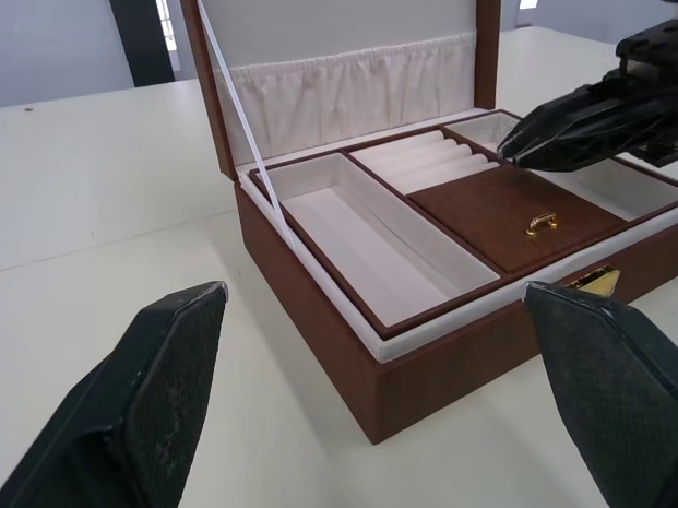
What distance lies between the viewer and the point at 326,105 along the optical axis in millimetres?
294

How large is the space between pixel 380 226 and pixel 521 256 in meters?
0.086

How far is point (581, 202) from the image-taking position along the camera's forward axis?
22.1cm

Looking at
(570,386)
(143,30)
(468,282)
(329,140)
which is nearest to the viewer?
(570,386)

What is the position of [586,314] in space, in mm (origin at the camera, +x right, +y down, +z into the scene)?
(44, 11, 75)

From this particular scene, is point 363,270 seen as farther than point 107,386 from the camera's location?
Yes

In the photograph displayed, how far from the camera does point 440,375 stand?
0.560 ft

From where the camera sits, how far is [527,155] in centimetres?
20.3

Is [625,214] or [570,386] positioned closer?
[570,386]

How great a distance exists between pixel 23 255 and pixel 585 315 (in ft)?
1.130

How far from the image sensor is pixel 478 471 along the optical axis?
172 millimetres

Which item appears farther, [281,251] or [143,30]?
[143,30]

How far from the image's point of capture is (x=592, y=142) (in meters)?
0.195

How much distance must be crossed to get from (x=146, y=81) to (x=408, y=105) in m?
0.572

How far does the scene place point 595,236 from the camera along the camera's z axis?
0.654 ft

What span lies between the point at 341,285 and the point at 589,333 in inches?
4.40

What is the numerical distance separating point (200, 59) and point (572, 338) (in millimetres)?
236

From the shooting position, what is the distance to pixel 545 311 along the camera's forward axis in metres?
0.089

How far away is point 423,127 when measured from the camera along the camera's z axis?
30.8cm

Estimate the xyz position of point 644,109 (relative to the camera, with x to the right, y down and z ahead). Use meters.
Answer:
(0.137, -0.064, 0.190)

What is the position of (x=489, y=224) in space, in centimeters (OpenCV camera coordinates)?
(7.3, -1.4, 20.8)

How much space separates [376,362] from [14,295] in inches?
9.47

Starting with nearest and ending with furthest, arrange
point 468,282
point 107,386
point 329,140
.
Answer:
point 107,386
point 468,282
point 329,140
